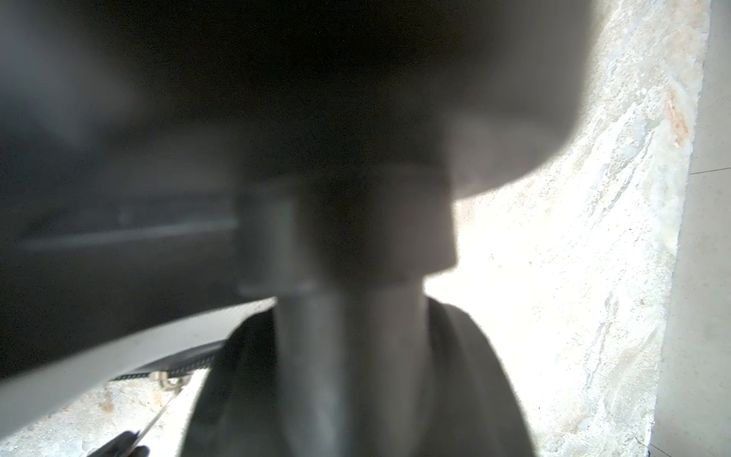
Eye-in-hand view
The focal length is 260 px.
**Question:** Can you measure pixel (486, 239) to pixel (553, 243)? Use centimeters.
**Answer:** Around 7.4cm

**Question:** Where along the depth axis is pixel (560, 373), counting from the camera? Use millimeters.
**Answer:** Around 270mm

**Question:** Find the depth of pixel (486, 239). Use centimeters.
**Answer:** Around 25.2cm

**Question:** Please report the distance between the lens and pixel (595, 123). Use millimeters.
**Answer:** Around 259mm

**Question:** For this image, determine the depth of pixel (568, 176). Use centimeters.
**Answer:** Around 25.9cm

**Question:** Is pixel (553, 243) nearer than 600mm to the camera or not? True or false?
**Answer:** True

